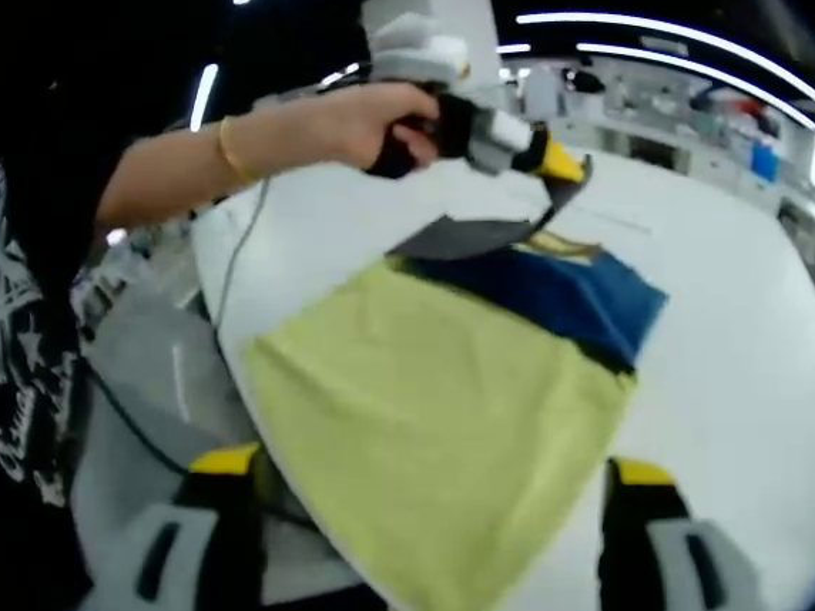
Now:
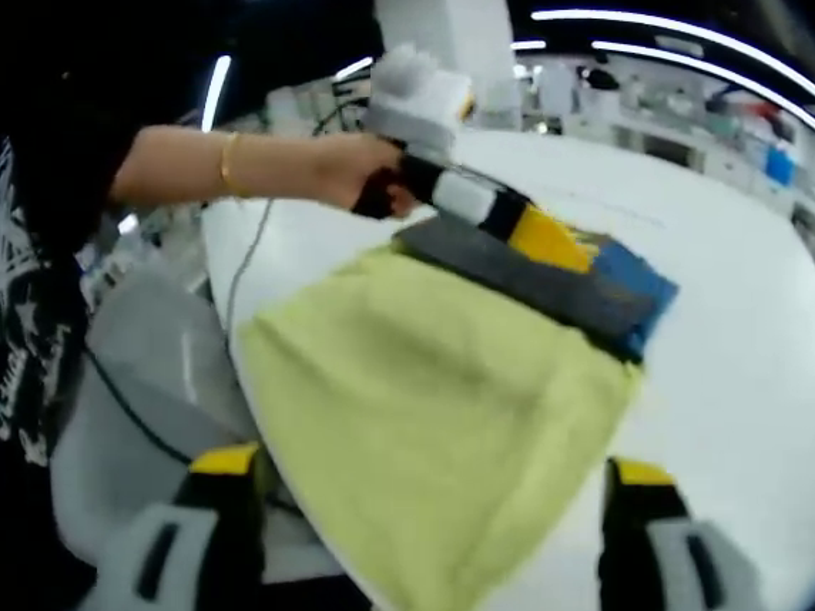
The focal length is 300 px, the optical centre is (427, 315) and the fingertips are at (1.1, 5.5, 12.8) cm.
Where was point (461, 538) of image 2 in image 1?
[470, 544]
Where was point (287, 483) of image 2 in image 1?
[297, 496]
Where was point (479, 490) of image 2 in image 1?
[484, 498]
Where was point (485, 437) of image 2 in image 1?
[487, 447]
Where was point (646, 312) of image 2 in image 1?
[637, 322]
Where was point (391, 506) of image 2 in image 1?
[401, 515]
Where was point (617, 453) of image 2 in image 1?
[617, 454]
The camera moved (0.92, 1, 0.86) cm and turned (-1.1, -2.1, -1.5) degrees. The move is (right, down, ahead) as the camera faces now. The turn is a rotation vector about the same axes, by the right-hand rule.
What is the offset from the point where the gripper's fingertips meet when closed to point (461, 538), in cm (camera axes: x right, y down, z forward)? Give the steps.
In image 1: (470, 544)
Lens distortion: too large to triangulate
Depth ≈ 13.9 cm
Right of the camera ≈ 2.0 cm
Down from the camera ≈ 13.1 cm
From the fingertips = (right, down, depth) - fingertips = (2.0, 13.1, 13.9) - (1.1, 5.5, 12.8) = (0.9, 7.6, 1.1) cm
Between the fingers? no
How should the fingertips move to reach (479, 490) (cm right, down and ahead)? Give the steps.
In image 1: (484, 498)
Lens distortion: too large to triangulate
Depth ≈ 16.0 cm
Right of the camera ≈ 3.2 cm
Down from the camera ≈ 10.8 cm
From the fingertips = (right, down, depth) - fingertips = (3.2, 10.8, 16.0) - (1.1, 5.5, 12.8) = (2.1, 5.3, 3.2) cm
Between the fingers? no
